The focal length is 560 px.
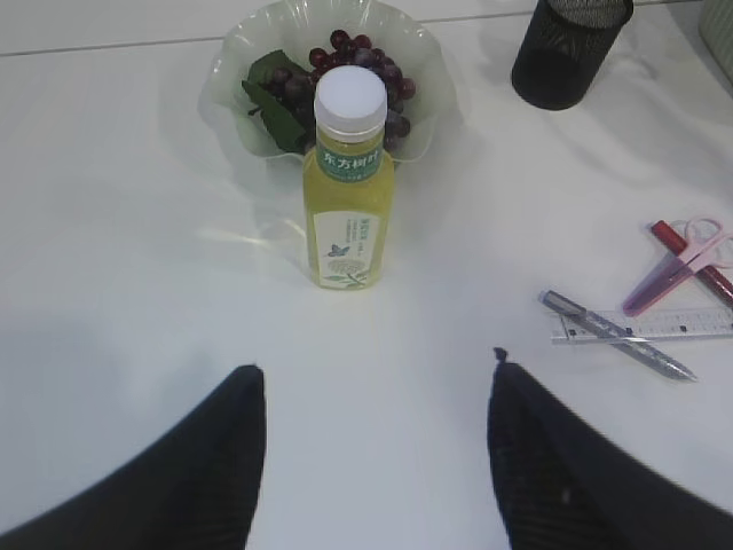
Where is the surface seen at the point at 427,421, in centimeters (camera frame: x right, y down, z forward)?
(4.6, 12.6, 42.9)

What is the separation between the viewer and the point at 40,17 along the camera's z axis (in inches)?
23.71

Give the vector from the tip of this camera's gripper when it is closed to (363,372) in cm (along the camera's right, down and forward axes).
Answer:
(-0.5, 6.0, 32.3)

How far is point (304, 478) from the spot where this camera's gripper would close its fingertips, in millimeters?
316

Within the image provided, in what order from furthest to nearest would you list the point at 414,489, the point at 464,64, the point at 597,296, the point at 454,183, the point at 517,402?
1. the point at 464,64
2. the point at 454,183
3. the point at 597,296
4. the point at 414,489
5. the point at 517,402

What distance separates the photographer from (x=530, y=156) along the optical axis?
21.80 inches

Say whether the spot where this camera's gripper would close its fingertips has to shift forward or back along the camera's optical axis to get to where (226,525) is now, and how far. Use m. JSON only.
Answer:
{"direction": "back", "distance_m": 0.029}

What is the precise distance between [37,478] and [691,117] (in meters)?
0.67

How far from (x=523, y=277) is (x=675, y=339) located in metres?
0.13

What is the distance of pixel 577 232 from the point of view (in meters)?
0.52

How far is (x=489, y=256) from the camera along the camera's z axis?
1.637 feet

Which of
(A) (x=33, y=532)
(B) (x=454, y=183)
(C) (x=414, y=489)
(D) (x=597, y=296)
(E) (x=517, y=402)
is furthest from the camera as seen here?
(B) (x=454, y=183)

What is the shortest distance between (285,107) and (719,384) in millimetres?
426

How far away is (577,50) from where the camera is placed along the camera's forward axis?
0.51 meters

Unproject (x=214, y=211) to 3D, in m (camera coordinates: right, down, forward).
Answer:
(-0.137, -0.040, 0.504)

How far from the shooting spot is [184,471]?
0.08m

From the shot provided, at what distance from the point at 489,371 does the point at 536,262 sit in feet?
0.37

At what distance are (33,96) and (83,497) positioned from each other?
1.935ft

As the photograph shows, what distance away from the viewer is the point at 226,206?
50.7 cm

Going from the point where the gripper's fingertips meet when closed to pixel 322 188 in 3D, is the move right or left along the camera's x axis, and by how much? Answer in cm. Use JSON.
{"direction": "left", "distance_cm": 3.1}

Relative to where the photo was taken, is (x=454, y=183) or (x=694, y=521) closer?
(x=694, y=521)

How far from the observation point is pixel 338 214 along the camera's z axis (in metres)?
0.36

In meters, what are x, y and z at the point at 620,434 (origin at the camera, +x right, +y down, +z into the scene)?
(0.193, 0.136, 0.433)

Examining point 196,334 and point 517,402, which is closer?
point 517,402

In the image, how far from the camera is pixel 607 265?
1.646 ft

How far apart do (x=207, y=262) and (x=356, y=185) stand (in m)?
0.19

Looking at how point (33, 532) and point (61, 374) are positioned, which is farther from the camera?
point (61, 374)
